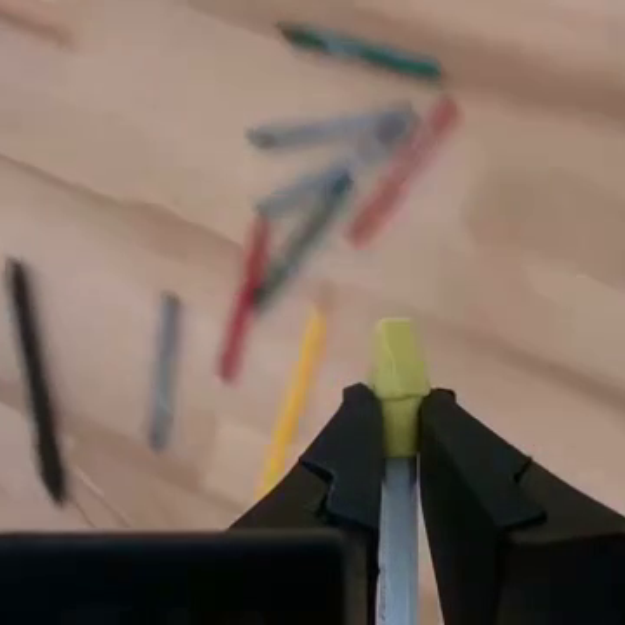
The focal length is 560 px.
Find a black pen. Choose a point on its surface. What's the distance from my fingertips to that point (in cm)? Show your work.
Where the fingertips would meet: at (403, 413), depth ≈ 10.9 cm
Black pen: at (51, 471), depth ≈ 32.6 cm
Forward = object depth - fingertip depth = 32.6 - 10.9 = 21.7 cm
Right of the fingertips ≈ -18.4 cm
Down from the fingertips ≈ 7.1 cm
Straight-line distance = √(forward² + right² + down²) = √(21.7² + (-18.4)² + 7.1²) = 29.3 cm
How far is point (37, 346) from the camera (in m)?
0.328
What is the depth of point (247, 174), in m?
0.305
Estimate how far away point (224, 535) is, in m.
0.035
